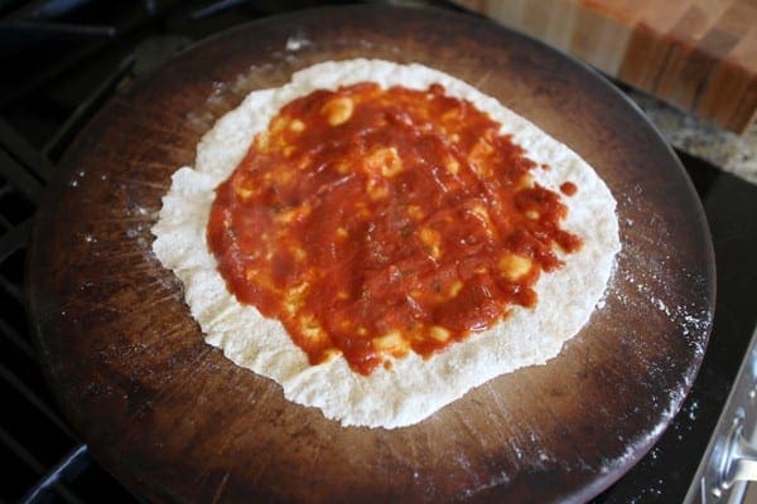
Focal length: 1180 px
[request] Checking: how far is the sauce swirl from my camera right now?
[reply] 664 millimetres.
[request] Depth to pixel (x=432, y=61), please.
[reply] 754 millimetres.
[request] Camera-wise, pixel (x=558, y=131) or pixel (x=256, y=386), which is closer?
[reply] Pixel (x=256, y=386).
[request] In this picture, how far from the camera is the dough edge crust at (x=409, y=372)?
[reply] 607 millimetres.
